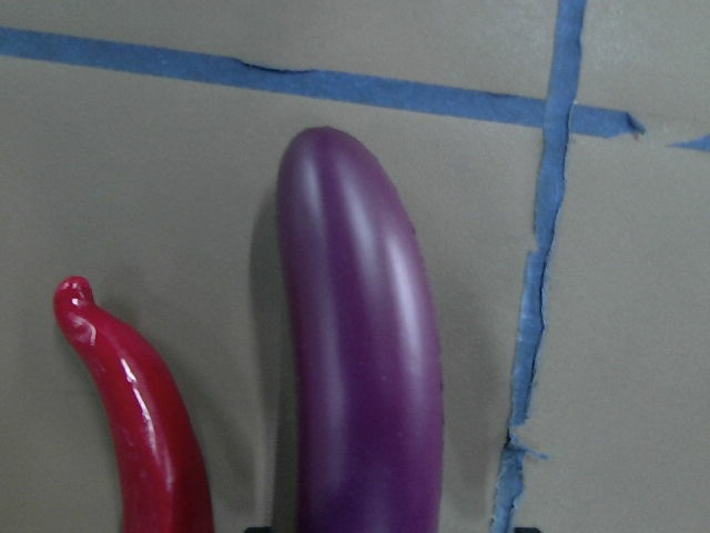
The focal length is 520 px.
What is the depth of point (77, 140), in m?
0.175
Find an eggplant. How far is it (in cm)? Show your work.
Pixel: (363, 319)
Edges: (293, 335), (435, 326)
Size in pixels = √((435 - 293)² + (335 - 326)²) = 142 px
Real size ≈ 4.1 cm
Depth = focal length · real size / size in pixels = 520 · 4.1 / 142 = 15.0 cm
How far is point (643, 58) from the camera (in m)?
0.176
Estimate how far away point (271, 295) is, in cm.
17.3
